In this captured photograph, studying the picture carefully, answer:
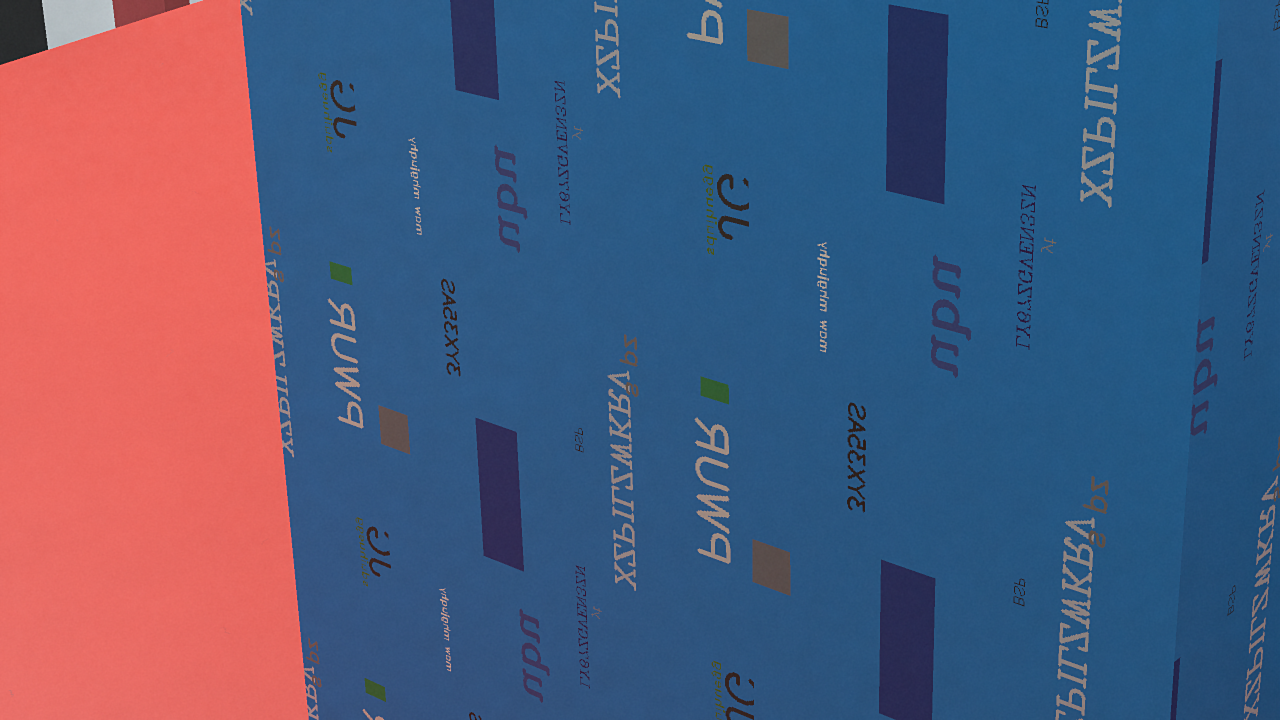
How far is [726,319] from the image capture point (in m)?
0.317

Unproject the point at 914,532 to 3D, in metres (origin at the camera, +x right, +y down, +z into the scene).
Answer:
(0.036, 0.022, 0.307)

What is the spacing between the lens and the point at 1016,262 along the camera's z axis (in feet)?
0.928

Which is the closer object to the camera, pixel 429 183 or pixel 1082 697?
pixel 1082 697

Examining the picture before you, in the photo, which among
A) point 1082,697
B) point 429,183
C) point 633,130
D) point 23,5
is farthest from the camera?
point 23,5

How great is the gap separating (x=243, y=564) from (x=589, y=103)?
0.234 metres

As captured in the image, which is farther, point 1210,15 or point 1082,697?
point 1082,697

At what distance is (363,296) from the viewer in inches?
14.43

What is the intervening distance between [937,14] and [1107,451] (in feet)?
0.183

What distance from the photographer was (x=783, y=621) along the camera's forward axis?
1.077 feet

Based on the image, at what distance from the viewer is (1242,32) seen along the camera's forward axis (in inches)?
10.25

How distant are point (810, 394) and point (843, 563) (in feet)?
0.078

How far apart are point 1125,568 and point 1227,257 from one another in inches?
1.61

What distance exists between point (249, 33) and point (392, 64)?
3.2 centimetres

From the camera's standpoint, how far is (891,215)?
0.293 metres

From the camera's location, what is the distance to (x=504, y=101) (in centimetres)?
33.2

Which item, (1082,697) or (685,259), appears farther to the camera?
(685,259)

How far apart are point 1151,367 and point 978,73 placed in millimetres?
40

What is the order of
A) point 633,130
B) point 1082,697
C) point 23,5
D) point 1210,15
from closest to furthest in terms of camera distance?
point 1210,15 < point 1082,697 < point 633,130 < point 23,5

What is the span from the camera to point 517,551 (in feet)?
1.186

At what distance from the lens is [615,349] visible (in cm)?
33.3

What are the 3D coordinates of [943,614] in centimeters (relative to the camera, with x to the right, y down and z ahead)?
(3.9, 3.3, 30.8)

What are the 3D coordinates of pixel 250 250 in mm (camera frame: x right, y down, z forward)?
(-117, -33, 712)
